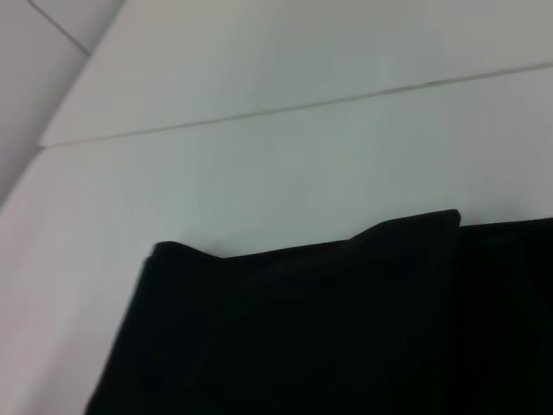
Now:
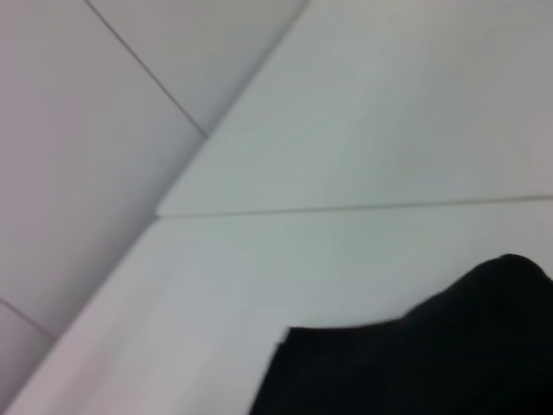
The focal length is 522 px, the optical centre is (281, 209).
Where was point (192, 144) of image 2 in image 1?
[73, 65]
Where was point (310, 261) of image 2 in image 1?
[193, 180]
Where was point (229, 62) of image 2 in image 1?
out of view
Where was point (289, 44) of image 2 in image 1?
out of view
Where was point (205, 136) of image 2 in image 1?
[88, 54]
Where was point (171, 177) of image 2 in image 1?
[54, 103]
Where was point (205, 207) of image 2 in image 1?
[89, 132]
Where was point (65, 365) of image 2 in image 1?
out of view
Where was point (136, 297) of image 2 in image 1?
[24, 234]
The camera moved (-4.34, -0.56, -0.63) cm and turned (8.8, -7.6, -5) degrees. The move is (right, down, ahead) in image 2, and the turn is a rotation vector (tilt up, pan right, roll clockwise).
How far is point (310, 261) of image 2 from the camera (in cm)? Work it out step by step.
In image 1: (193, 180)
Lens distortion: small
Corrected for the turn = (193, 180) rotated by (-8.8, 7.6, 5) degrees = (262, 256)
Disparity in x = 262 − 310 = -48 px
Pixels from centre = 262 − 281 = -19 px
Depth = (focal length × move right − pixels from centre × move ahead) / disparity = (522 × (-4.34) − (-19) × (-0.63)) / (-48) = (-2265.48 − 11.97) / (-48) = -2277.45 / (-48) = 47.4 cm
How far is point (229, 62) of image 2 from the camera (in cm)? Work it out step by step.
In image 1: out of view, so can't triangulate
Depth ≈ 92.1 cm
